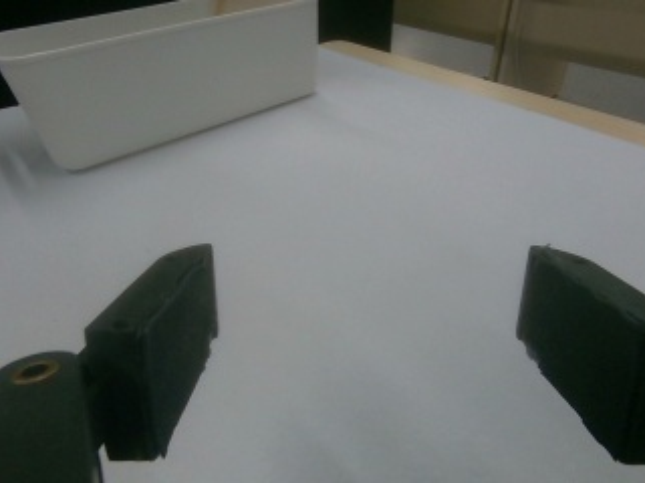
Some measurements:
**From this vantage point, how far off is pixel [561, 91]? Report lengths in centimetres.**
194.9

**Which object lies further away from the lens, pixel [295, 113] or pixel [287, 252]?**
pixel [295, 113]

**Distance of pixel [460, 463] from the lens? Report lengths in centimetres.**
16.7

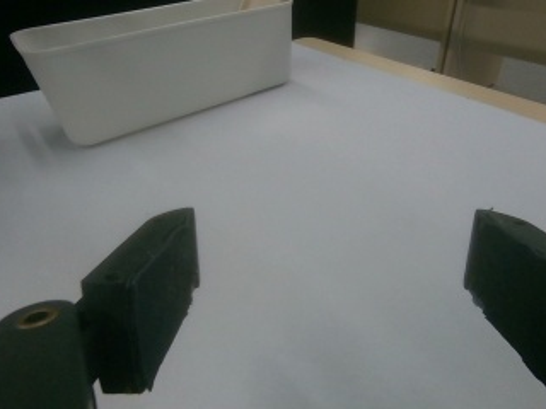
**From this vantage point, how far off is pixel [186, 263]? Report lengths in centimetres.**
8.9

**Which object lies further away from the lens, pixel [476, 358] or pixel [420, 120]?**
pixel [420, 120]

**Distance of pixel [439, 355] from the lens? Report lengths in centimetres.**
17.8

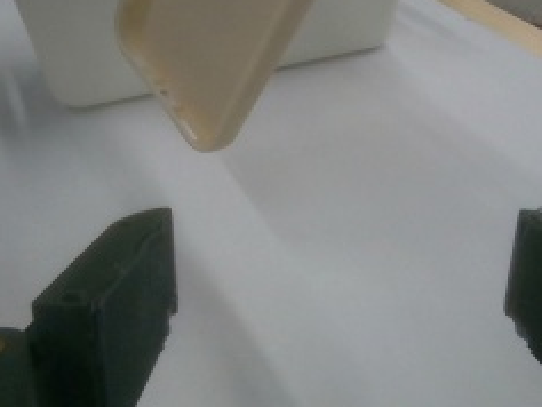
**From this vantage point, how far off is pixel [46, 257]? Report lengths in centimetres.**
24.2

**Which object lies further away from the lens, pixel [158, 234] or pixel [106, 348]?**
pixel [158, 234]

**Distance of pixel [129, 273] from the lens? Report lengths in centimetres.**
7.8

